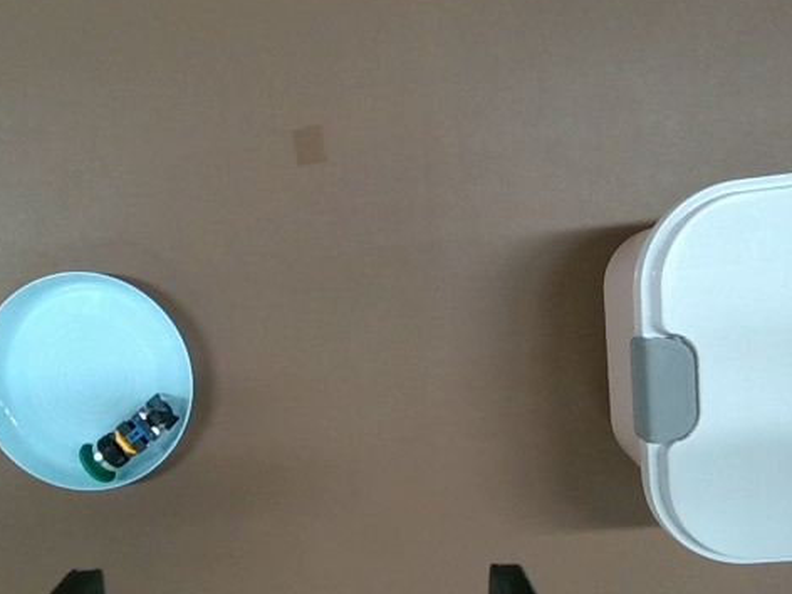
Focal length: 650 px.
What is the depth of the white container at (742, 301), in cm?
39.4
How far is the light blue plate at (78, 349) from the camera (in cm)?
54.5
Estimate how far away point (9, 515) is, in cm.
57.2
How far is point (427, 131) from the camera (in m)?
0.526
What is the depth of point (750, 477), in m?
0.392
